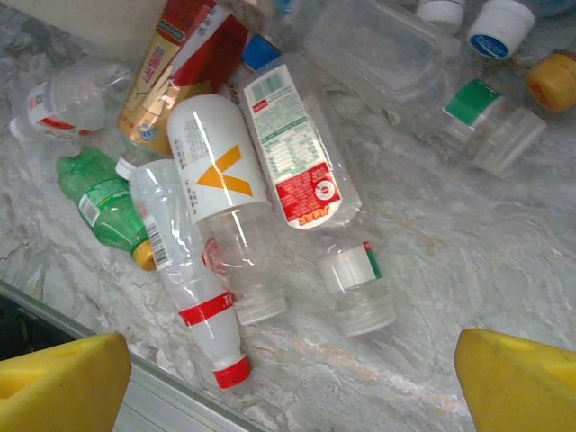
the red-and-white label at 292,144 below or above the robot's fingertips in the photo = above
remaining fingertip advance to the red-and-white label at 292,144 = 17.2 centimeters
